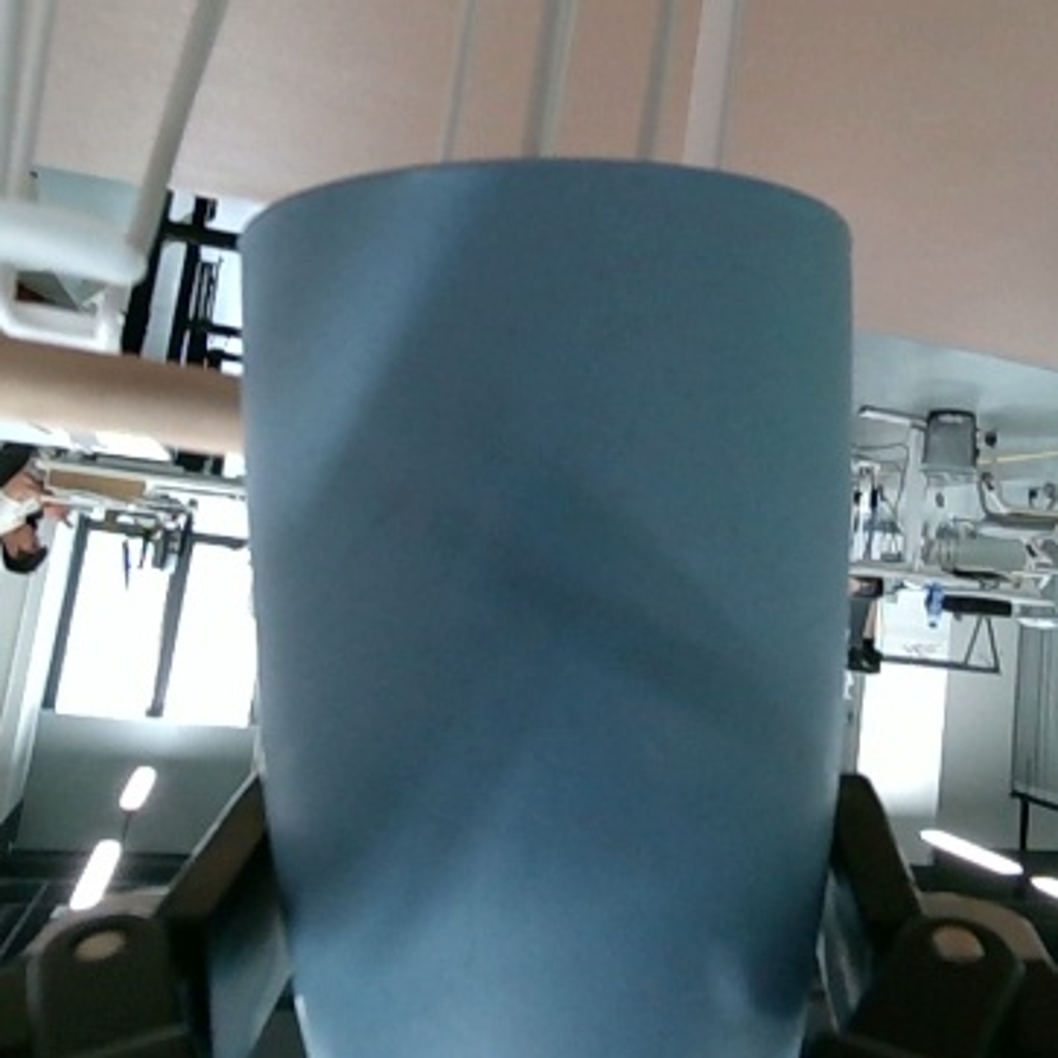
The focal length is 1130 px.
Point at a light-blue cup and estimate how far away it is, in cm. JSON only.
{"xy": [546, 389], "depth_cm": 10.1}
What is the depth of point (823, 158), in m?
0.479
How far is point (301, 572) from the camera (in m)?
0.110
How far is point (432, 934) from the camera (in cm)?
10.7
